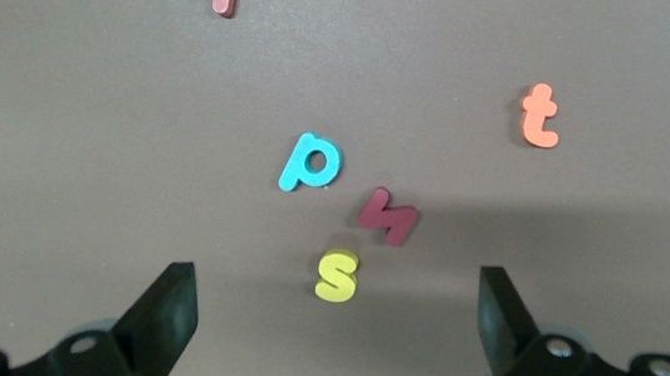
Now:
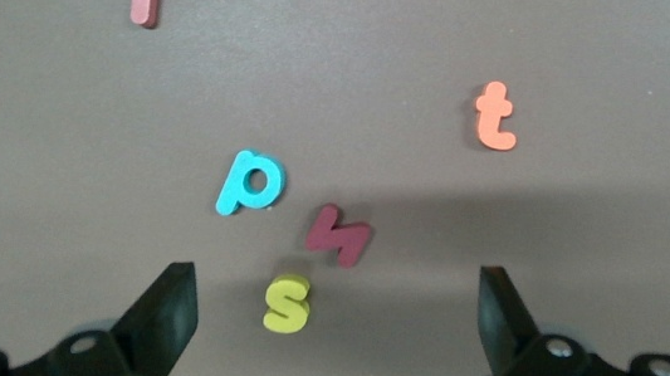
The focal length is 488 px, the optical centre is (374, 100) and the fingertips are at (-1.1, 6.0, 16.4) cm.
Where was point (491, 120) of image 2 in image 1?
[536, 119]
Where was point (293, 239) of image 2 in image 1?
[346, 217]
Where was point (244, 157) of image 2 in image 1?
[306, 139]
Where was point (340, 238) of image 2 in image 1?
[388, 219]
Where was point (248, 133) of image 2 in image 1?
[310, 118]
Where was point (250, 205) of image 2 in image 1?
[310, 183]
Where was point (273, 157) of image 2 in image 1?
[332, 141]
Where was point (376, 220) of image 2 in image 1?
[423, 205]
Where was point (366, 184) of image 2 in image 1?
[415, 171]
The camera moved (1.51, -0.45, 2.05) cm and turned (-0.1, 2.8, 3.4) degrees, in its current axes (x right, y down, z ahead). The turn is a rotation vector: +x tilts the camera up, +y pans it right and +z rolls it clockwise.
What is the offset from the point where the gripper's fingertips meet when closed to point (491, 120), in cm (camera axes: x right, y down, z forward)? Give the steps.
Match in image 1: (536, 119)
Lens distortion: small
Corrected for the turn = (536, 119) rotated by (0.1, -2.8, -3.4) degrees = (511, 109)
Disparity in x = 511 - 491 = 20 px
Pixels from centre = 511 - 374 = 137 px
Depth = (focal length * move right - pixels from centre * move ahead) / disparity = (488 * 1.51 - 137 * 2.05) / 20 = (736.88 - 280.85) / 20 = 456.03 / 20 = 22.8 cm
Right of the camera = (x - centre x) * depth / focal length = (491 - 374) * 22.8 / 488 = 5.5 cm
Down from the camera = (y - centre y) * depth / focal length = (120 - 100) * 22.8 / 488 = 0.9 cm
From the fingertips = (right, down, depth) - fingertips = (5.5, 0.9, 22.8) - (-1.1, 6.0, 16.4) = (6.6, -5.1, 6.4) cm
Between the fingers? no
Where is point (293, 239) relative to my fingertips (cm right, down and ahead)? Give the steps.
Match in image 1: (346, 217)
Lens distortion: small
Corrected for the turn = (346, 217) rotated by (0.1, -2.8, -3.4) degrees = (329, 219)
Disparity in x = 329 - 293 = 36 px
Pixels from centre = 329 - 374 = -45 px
Depth = (focal length * move right - pixels from centre * move ahead) / disparity = (488 * 1.51 - (-45) * 2.05) / 36 = (736.88 - (-92.25)) / 36 = 829.13 / 36 = 23.0 cm
Right of the camera = (x - centre x) * depth / focal length = (293 - 374) * 23.0 / 488 = -3.8 cm
Down from the camera = (y - centre y) * depth / focal length = (239 - 100) * 23.0 / 488 = 6.6 cm
From the fingertips = (right, down, depth) - fingertips = (-3.8, 6.6, 23.0) - (-1.1, 6.0, 16.4) = (-2.7, 0.6, 6.6) cm
Between the fingers? no
